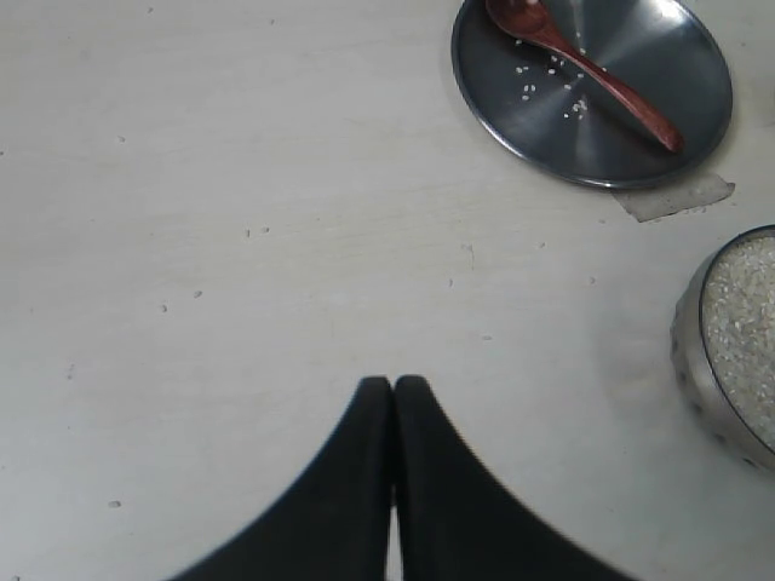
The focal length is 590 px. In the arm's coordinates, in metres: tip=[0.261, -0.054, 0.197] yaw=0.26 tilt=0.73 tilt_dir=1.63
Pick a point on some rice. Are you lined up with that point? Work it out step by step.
Rice: at (739, 293)
Spot straight below the gripper: (315, 460)
Error right in the picture ~ 0.217 m
Error up in the picture ~ 0.086 m
Picture right, in the arm's axes = (cos(yaw), sin(yaw)) = (cos(0.26), sin(0.26)) = (0.966, 0.257)
Picture up, in the arm's axes = (-sin(yaw), cos(yaw)) = (-0.257, 0.966)
Move = error right * picture right + error up * picture up = 0.217 * (0.966, 0.257) + 0.086 * (-0.257, 0.966) = (0.188, 0.139) m
Target = tip + move = (0.261, -0.054) + (0.188, 0.139) = (0.449, 0.085) m
Length of the move = sqrt(0.188**2 + 0.139**2) = 0.234 m
Lined up (within 0.02 m)? 0.234 >= 0.02, so no
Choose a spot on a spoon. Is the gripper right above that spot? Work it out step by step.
Spoon: at (523, 18)
Spot straight below the gripper: (315, 460)
Error right in the picture ~ 0.141 m
Error up in the picture ~ 0.314 m
Picture right, in the arm's axes = (cos(yaw), sin(yaw)) = (cos(0.26), sin(0.26)) = (0.966, 0.257)
Picture up, in the arm's axes = (-sin(yaw), cos(yaw)) = (-0.257, 0.966)
Move = error right * picture right + error up * picture up = 0.141 * (0.966, 0.257) + 0.314 * (-0.257, 0.966) = (0.056, 0.340) m
Target = tip + move = (0.261, -0.054) + (0.056, 0.340) = (0.317, 0.286) m
Length of the move = sqrt(0.056**2 + 0.340**2) = 0.345 m
Lined up (within 0.02 m)? 0.345 >= 0.02, so no
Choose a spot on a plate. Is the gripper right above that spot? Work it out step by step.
Plate: at (652, 42)
Spot straight below the gripper: (315, 460)
Error right in the picture ~ 0.242 m
Error up in the picture ~ 0.305 m
Picture right, in the arm's axes = (cos(yaw), sin(yaw)) = (cos(0.26), sin(0.26)) = (0.966, 0.257)
Picture up, in the arm's axes = (-sin(yaw), cos(yaw)) = (-0.257, 0.966)
Move = error right * picture right + error up * picture up = 0.242 * (0.966, 0.257) + 0.305 * (-0.257, 0.966) = (0.155, 0.357) m
Target = tip + move = (0.261, -0.054) + (0.155, 0.357) = (0.416, 0.303) m
Length of the move = sqrt(0.155**2 + 0.357**2) = 0.389 m
Lined up (within 0.02 m)? 0.389 >= 0.02, so no
